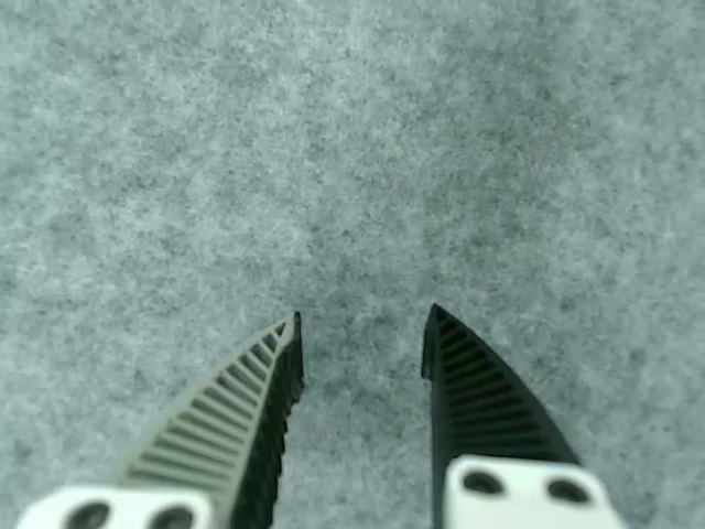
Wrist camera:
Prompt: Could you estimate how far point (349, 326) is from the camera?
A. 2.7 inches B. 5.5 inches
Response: B

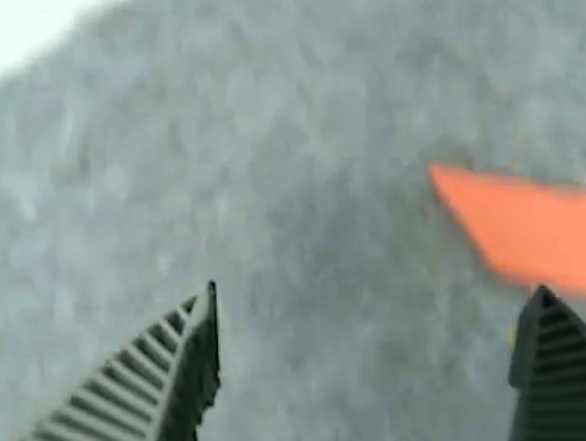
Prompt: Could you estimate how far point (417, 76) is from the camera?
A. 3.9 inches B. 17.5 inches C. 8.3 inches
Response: C

